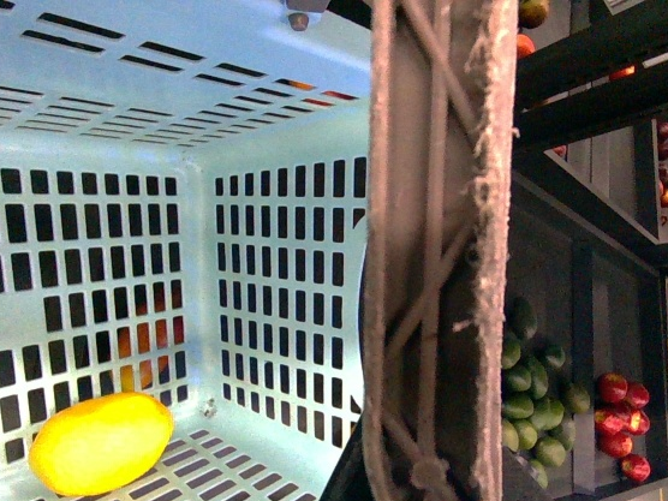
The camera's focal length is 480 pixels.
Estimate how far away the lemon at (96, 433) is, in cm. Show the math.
Actual size ~ 6.0 cm
Edges: (83, 402), (121, 487)
Size in pixels = sqrt((121 - 83)**2 + (487 - 402)**2) = 93 px
Depth = focal length * actual size / size in pixels = 480 * 6.0 / 93 = 31.0 cm
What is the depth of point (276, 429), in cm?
34.6
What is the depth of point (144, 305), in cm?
34.6
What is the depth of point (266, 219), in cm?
33.0
